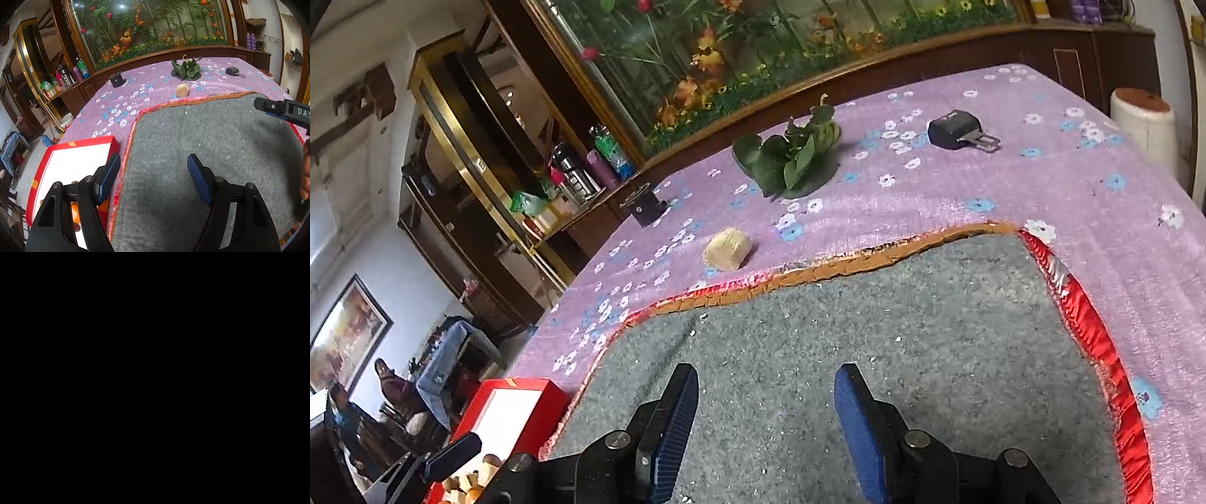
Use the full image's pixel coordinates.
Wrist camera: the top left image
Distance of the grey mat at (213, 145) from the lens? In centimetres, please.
about 19.1 centimetres
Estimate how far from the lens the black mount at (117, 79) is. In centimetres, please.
about 52.1 centimetres
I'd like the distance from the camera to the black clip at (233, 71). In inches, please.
about 14.0 inches
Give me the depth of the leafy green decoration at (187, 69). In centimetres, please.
about 41.0 centimetres
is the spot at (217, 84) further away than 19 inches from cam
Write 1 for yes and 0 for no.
0
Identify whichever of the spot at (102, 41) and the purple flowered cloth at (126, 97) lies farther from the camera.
the spot at (102, 41)
